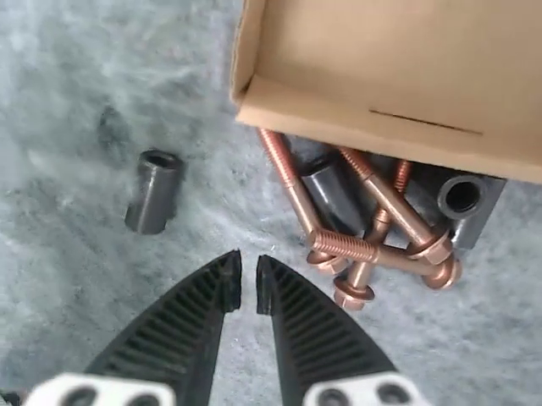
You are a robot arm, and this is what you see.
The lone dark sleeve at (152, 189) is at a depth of 17.4 centimeters.
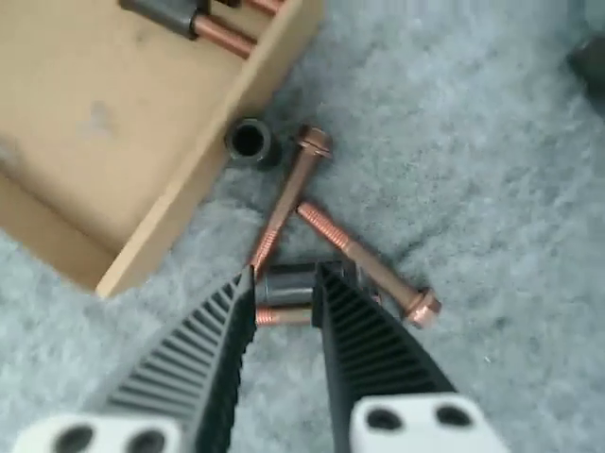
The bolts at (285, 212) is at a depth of 19.6 centimeters.
